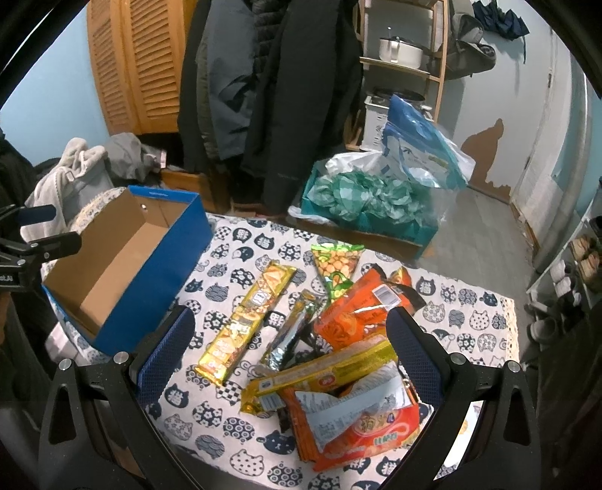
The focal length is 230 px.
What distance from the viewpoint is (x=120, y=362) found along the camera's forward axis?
5.8 cm

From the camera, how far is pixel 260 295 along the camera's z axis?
33.9 cm

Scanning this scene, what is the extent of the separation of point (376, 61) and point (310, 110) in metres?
0.34

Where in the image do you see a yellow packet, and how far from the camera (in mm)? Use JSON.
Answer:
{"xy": [323, 377], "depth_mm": 221}

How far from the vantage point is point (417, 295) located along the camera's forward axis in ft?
0.81

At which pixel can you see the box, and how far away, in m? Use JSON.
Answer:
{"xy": [124, 271], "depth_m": 0.399}

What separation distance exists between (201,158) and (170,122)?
0.27 metres

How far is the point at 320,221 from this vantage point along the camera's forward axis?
1.804 feet

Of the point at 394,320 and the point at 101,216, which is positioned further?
the point at 101,216

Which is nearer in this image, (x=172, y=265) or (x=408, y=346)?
(x=408, y=346)

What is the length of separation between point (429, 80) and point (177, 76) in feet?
3.13

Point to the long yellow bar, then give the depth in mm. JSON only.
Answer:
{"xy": [248, 320], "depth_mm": 311}

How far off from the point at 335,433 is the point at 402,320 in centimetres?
16.1

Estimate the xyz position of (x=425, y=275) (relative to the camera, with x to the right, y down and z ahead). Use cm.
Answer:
(23.9, 5.6, 36.4)

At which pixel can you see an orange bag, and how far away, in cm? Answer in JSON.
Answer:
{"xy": [360, 424], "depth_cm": 20.3}

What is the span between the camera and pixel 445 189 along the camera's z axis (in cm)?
37.8

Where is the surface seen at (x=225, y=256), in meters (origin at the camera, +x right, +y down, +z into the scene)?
(-0.123, 0.023, 0.420)

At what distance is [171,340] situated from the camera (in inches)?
3.14

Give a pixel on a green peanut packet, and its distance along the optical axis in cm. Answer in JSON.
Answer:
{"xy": [335, 264], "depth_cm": 33.6}

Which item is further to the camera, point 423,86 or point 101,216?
point 423,86

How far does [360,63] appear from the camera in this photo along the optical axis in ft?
1.60

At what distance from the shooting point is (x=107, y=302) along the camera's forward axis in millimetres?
344
